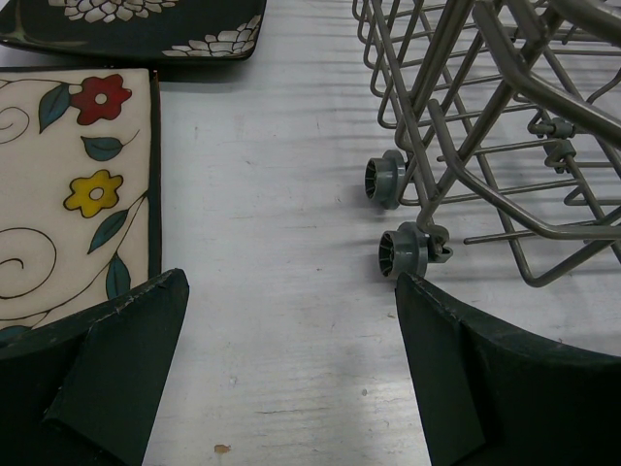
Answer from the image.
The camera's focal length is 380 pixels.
Determine which of the cream floral square plate @ (81, 227) and the rack @ (439, 48) is farther from the gripper's fingertips and name it.
a: the rack
b: the cream floral square plate
-> b
In image coordinates, is the end effector's position left of the black floral square plate @ (147, 31)?
a: No
b: Yes
-> a
With the camera as the reference point, is the cream floral square plate @ (81, 227) farther or closer than the black floral square plate @ (147, 31)?
a: closer
b: farther
-> a
With respect to the black floral square plate @ (147, 31), does the cream floral square plate @ (81, 227) appear down or up in the frame?
a: down
b: up
-> a
